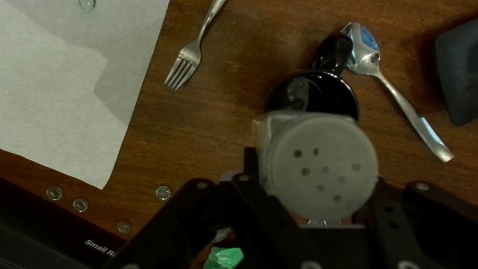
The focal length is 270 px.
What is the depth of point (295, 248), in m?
0.07
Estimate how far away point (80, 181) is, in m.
0.35
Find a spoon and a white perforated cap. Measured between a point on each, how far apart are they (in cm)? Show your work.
Spoon: at (362, 64), depth ~ 29.8 cm
White perforated cap: at (321, 167), depth ~ 12.1 cm
Gap in the image plane ~ 13.3 cm
Depth gap = 29.8 - 12.1 = 17.7 cm
Straight-line distance = sqrt(gap in the image plane**2 + depth gap**2) = sqrt(13.3**2 + 17.7**2) = 22.1 cm
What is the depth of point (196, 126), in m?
0.33
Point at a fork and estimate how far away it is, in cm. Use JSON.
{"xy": [188, 60], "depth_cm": 31.2}
